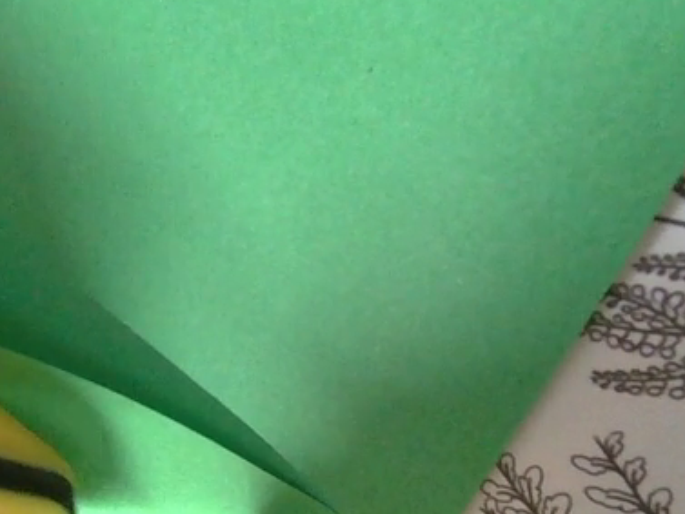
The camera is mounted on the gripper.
<question>how far past point <542, 266> is point <99, 304>, depth-wise
Measure in inches. Round it.</question>
<answer>1 inch</answer>
<question>So how far away from us is point <282, 60> in this picture? Measure in inches. Round it.</question>
<answer>3 inches</answer>
<question>distance from camera to point <406, 267>? Measure in inches. Round it.</question>
<answer>3 inches</answer>
